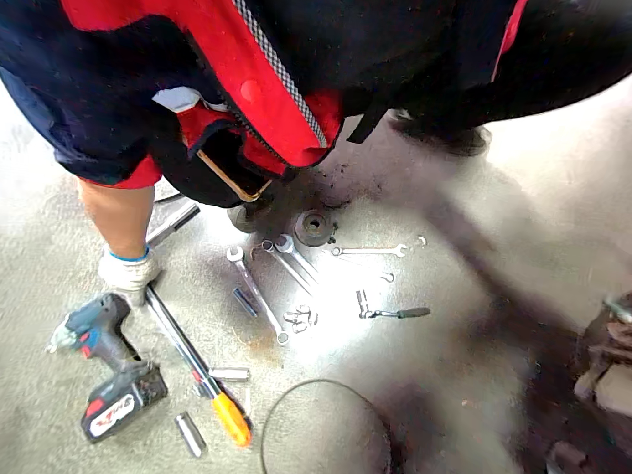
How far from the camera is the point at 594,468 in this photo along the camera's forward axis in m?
0.428

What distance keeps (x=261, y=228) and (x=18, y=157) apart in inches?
25.52

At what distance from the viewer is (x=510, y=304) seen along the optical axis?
60.3cm

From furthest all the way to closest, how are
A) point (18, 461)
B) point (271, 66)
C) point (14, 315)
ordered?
point (14, 315), point (18, 461), point (271, 66)

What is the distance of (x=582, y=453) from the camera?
446 millimetres

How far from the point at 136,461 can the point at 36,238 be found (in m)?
0.530

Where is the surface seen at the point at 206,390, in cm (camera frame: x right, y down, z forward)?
(-20.5, 28.8, 50.1)

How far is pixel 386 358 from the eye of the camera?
1.891 feet

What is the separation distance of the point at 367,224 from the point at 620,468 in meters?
0.566

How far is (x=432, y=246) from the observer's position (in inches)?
25.49

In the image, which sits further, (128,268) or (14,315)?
(14,315)

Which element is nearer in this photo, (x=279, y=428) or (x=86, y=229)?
(x=279, y=428)

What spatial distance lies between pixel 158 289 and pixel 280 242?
28.7 cm

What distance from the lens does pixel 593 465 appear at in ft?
1.409

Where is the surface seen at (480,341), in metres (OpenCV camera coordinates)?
(0.363, 0.230, 0.590)

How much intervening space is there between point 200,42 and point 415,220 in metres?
0.602

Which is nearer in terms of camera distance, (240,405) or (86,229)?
(240,405)

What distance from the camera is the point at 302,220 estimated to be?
2.068ft

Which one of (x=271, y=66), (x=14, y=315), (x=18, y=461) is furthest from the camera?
(x=14, y=315)

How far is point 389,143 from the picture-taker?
70.1 centimetres

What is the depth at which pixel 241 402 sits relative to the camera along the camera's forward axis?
53.9cm

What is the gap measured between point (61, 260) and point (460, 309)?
91.2 centimetres

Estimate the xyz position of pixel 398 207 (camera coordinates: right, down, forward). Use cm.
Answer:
(21.1, -7.6, 68.0)
